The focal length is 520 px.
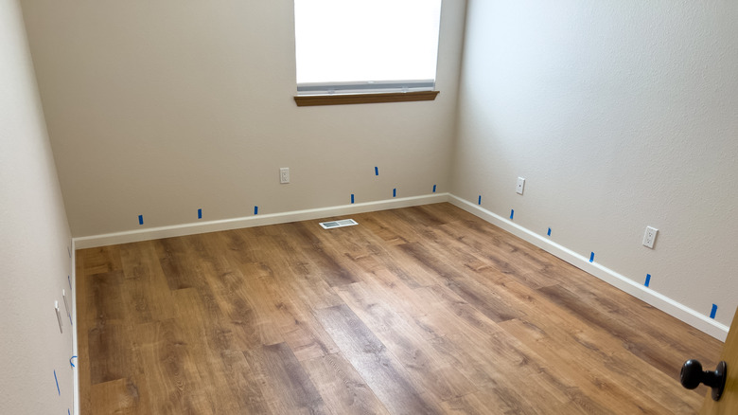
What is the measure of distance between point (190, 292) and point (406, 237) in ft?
4.78

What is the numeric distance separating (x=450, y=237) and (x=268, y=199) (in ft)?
4.21

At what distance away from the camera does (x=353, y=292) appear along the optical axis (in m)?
2.77

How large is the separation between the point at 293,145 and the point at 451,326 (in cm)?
171

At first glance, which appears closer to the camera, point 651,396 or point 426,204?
point 651,396

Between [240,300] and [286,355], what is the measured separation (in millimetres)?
539

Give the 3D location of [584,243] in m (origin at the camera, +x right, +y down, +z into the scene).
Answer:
(1.28, 0.21, 3.09)

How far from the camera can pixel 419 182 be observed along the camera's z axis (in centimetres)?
408

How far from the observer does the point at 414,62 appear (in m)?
3.76

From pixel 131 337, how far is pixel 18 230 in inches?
43.1

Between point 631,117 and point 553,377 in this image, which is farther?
point 631,117

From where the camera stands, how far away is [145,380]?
2.04 metres

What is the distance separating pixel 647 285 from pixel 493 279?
79 centimetres

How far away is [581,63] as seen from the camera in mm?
2928

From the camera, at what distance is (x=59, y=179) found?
2.99 meters

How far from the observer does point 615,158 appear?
9.21 ft

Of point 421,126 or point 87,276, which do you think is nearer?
point 87,276

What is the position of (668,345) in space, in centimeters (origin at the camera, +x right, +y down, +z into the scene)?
(136, 63, 237)

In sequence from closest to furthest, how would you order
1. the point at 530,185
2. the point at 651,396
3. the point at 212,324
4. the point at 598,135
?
the point at 651,396, the point at 212,324, the point at 598,135, the point at 530,185

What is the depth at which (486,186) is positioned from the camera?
12.5 feet

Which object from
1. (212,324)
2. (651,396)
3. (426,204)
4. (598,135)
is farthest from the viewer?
(426,204)

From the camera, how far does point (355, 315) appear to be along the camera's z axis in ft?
8.38

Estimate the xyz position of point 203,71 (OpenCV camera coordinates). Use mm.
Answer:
(-999, -822, 3141)
